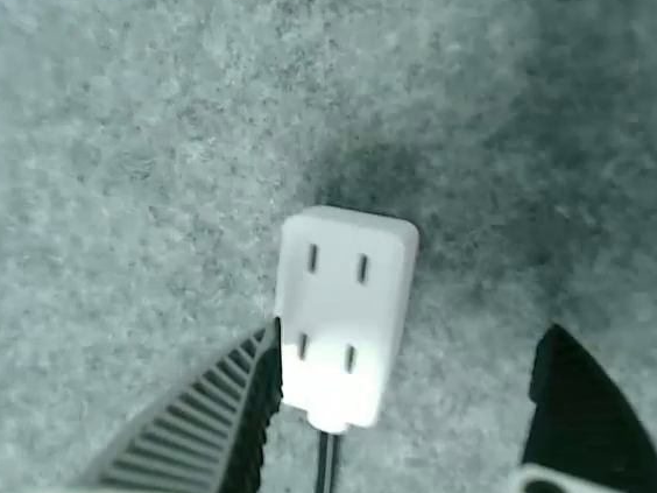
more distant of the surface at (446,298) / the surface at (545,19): the surface at (446,298)
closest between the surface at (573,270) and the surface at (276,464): the surface at (573,270)
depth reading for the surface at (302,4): 0.145 metres
